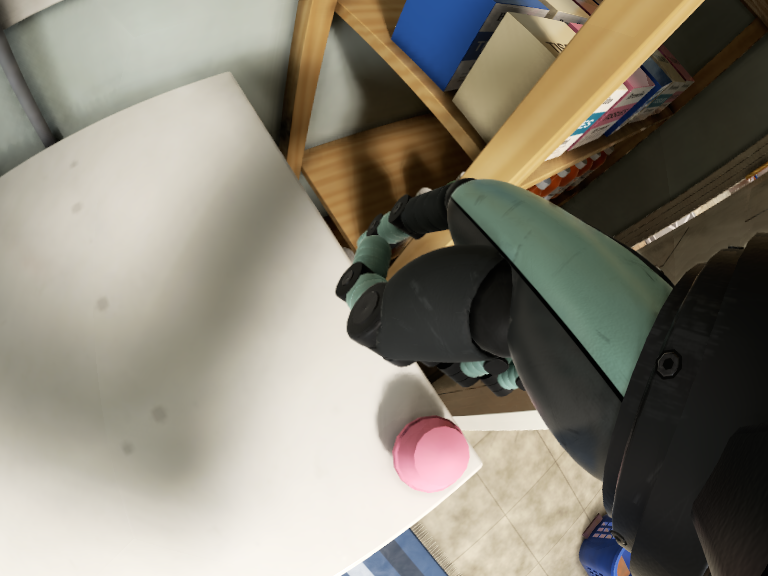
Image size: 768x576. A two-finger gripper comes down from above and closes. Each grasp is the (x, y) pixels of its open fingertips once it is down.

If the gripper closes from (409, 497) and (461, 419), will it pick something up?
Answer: Yes

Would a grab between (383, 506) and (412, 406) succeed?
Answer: No

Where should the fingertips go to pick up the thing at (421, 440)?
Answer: [[414, 503], [436, 402]]

